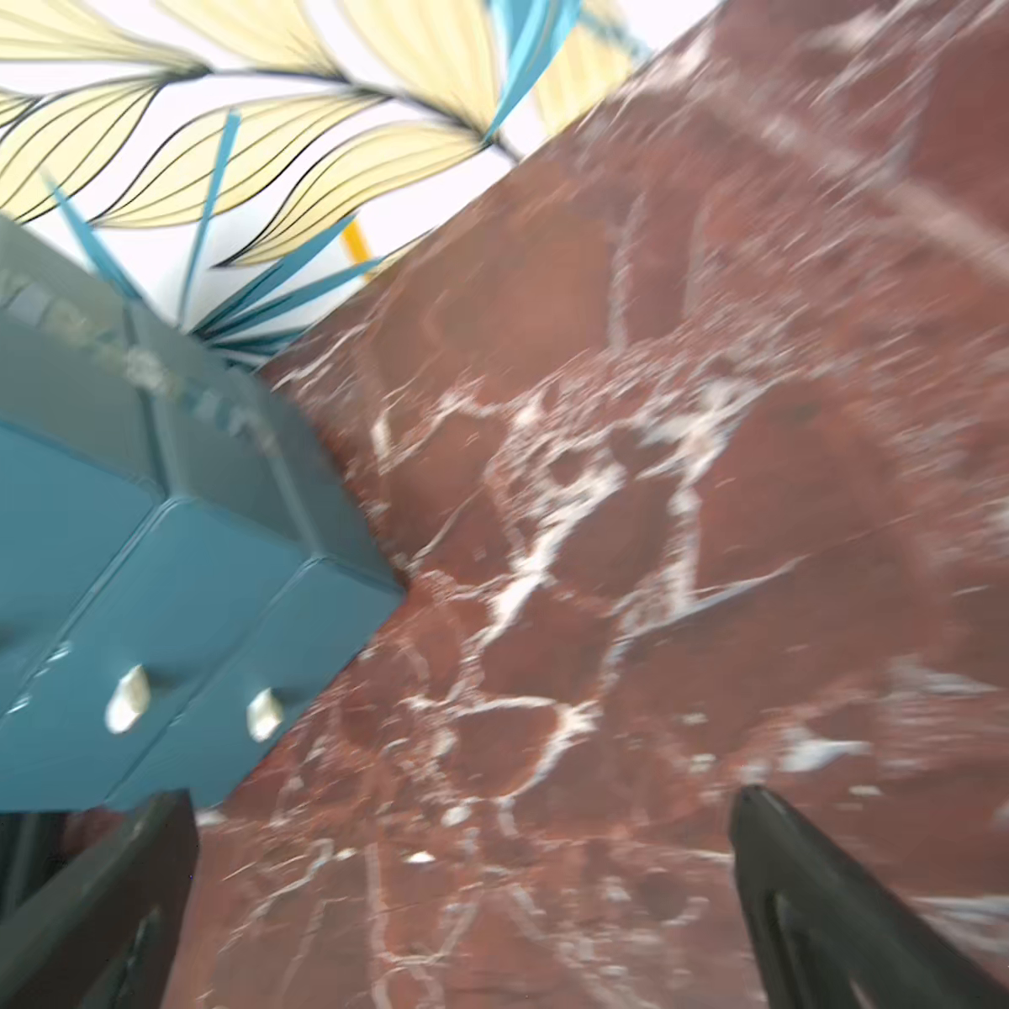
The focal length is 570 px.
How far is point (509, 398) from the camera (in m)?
0.349
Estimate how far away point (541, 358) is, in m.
0.346
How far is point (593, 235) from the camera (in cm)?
35.8
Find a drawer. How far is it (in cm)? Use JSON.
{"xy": [188, 594], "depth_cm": 25.6}
